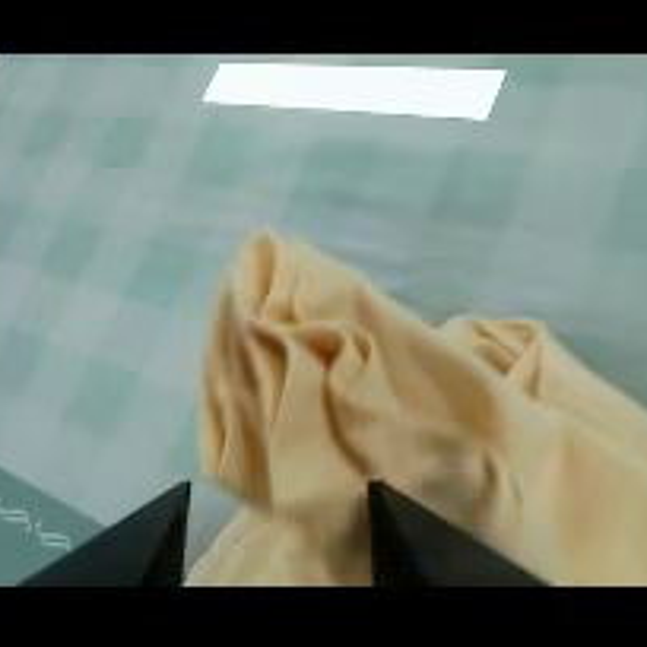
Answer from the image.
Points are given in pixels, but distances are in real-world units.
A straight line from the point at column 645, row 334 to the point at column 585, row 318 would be 22 mm long.
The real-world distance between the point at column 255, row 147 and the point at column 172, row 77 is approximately 98 mm.
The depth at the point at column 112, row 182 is 447 mm.
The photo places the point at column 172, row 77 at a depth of 459 mm.
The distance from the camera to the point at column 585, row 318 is 287 mm.
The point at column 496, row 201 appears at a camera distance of 324 mm.
